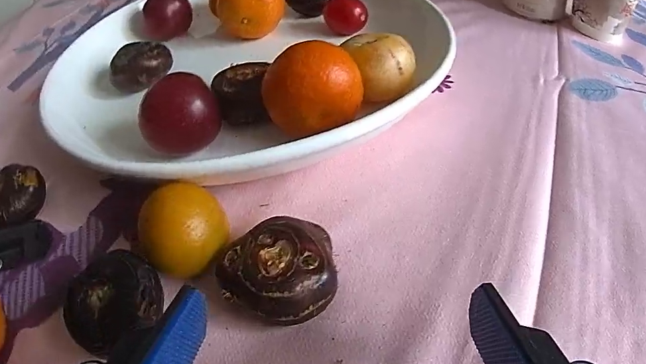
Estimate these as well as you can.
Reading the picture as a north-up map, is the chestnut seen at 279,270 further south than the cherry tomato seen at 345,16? yes
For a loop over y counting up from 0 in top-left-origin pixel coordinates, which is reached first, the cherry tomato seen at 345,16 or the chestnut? the cherry tomato
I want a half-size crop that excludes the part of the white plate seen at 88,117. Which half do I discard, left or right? left
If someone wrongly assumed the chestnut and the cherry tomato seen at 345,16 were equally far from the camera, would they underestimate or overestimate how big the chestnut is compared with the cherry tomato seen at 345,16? overestimate
